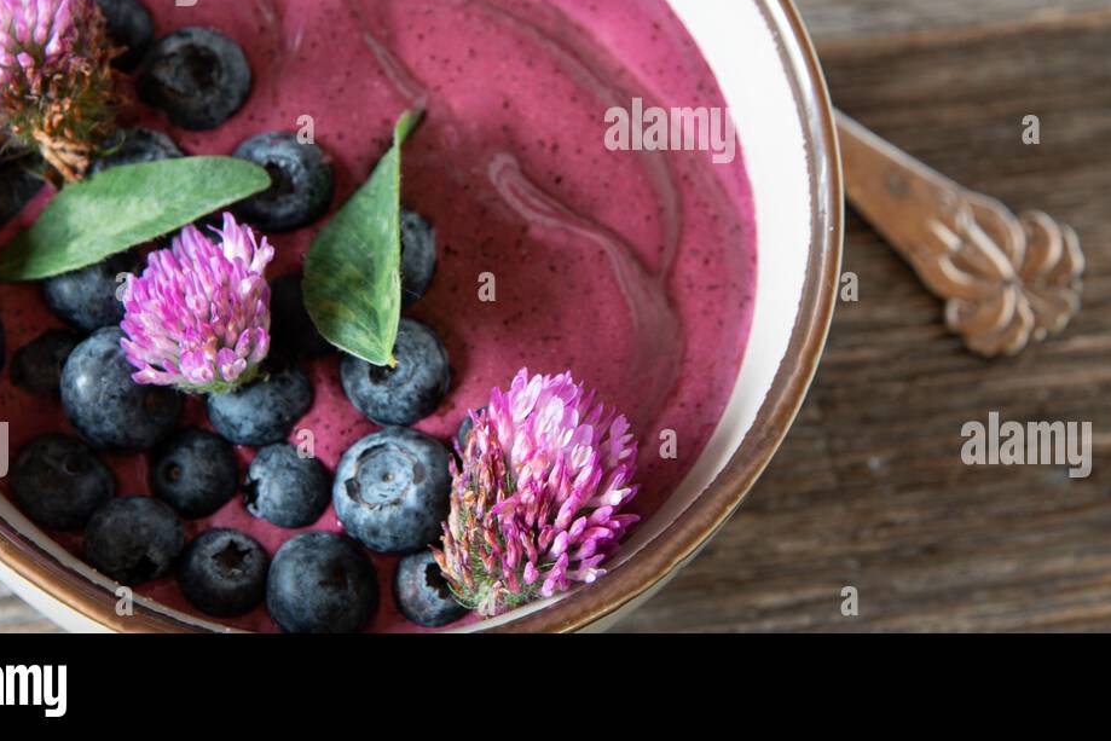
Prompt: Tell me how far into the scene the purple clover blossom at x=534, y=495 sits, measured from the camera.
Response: around 27.0 centimetres

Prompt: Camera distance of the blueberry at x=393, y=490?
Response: around 27.8 centimetres

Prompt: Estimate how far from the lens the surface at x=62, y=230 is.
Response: around 28.2 centimetres

